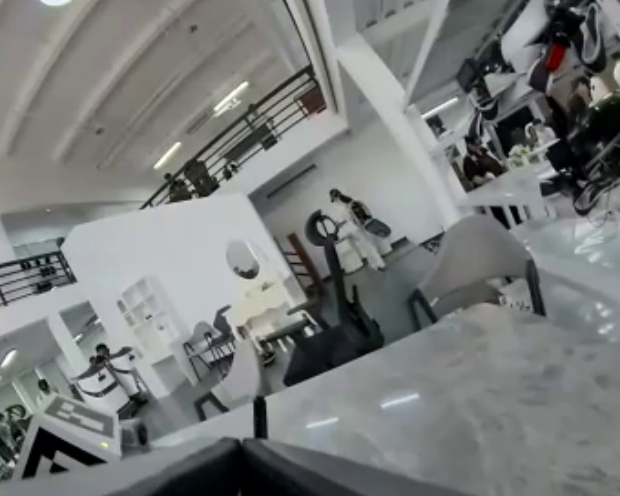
Prompt: Need to know the nearer one: point (157, 157) or point (88, 325).
Response: point (88, 325)

Prompt: Point (422, 267) is how far from the camera, in metres?
Response: 3.87 m

Prompt: Depth estimate for point (170, 407), please. Answer in metres.
Response: 3.12 m

